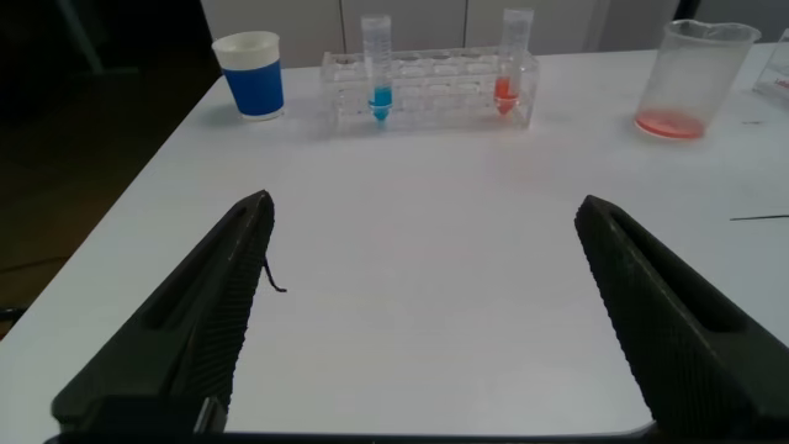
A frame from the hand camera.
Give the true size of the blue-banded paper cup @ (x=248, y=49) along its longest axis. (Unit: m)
It measures roughly 0.105 meters.
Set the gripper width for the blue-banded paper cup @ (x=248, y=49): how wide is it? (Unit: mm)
The blue-banded paper cup @ (x=248, y=49): about 63 millimeters.
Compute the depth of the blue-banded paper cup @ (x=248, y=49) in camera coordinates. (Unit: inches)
About 17.5 inches.
